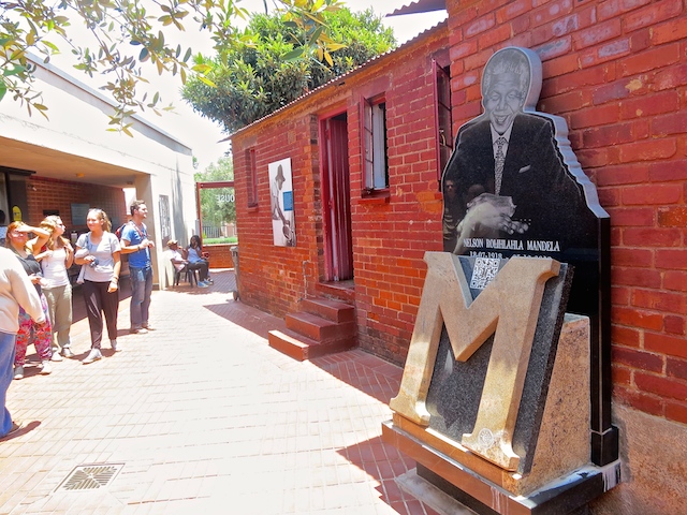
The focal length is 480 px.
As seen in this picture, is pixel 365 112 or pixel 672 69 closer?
pixel 672 69

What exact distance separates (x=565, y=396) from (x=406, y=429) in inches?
35.5

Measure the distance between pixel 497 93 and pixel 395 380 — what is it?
3.10 metres

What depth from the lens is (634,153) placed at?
2195 mm

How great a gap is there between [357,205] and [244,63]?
936cm

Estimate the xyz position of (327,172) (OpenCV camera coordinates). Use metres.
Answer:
(-0.23, -1.24, 6.95)

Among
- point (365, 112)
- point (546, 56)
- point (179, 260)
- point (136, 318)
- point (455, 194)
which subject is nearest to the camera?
point (546, 56)

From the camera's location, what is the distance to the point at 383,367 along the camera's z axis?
5.28 m

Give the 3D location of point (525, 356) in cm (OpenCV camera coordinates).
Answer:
(83, 45, 218)

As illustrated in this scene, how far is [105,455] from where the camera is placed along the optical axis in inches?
145

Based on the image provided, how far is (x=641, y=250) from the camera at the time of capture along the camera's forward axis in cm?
219

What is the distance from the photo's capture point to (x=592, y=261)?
7.47ft

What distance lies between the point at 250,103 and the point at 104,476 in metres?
11.7

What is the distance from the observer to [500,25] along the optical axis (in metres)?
2.77

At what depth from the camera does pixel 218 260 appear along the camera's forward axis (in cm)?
1808

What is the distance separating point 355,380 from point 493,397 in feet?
9.37

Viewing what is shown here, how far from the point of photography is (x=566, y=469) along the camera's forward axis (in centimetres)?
223

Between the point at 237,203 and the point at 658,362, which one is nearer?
the point at 658,362

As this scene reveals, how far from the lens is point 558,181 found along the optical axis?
93.2 inches

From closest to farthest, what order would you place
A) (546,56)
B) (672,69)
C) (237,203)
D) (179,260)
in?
1. (672,69)
2. (546,56)
3. (237,203)
4. (179,260)

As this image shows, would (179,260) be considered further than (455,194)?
Yes

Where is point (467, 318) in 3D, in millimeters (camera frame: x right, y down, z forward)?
(654, 320, 2520)

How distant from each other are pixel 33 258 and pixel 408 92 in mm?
4840
